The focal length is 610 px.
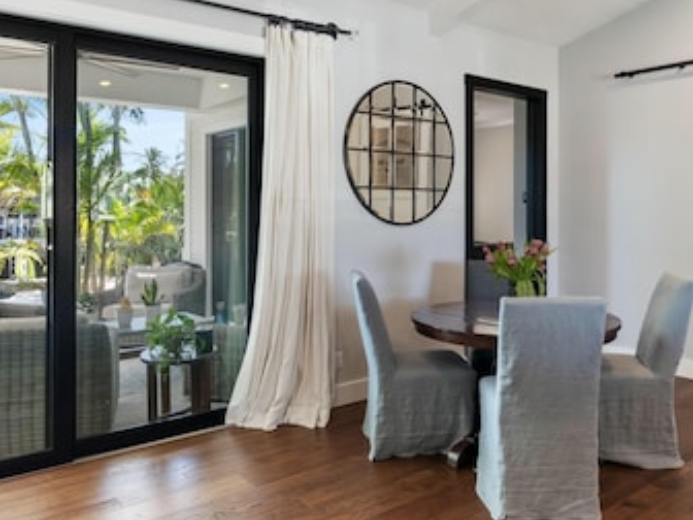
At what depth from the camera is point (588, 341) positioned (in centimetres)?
232

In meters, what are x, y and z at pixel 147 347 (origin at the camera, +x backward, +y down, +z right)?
(-3.47, 0.47, -1.07)

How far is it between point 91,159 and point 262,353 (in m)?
1.37

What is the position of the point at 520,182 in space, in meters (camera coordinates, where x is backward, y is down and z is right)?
(-5.23, -0.68, 1.53)

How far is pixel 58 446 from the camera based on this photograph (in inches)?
122

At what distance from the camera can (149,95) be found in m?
3.32

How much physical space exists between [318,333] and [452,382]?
926 mm

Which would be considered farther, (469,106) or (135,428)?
(469,106)

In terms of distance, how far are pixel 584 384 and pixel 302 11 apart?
103 inches

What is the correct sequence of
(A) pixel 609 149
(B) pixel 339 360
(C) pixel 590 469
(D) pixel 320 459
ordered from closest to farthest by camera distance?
1. (C) pixel 590 469
2. (D) pixel 320 459
3. (B) pixel 339 360
4. (A) pixel 609 149

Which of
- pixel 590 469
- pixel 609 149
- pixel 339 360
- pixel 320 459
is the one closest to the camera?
pixel 590 469

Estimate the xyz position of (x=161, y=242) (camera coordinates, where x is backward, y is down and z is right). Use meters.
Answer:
(-3.42, -0.10, -0.99)

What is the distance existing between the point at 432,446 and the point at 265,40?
2.37 meters

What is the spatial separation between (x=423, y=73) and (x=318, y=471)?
2696 mm

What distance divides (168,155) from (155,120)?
195 mm

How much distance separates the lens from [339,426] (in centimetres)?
360

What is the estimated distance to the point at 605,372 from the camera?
2957 millimetres

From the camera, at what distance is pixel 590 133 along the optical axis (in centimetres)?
487

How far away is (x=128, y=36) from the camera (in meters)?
3.14

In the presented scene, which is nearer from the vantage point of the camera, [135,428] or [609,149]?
[135,428]

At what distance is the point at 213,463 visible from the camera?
310cm

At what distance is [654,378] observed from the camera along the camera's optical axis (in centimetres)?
288
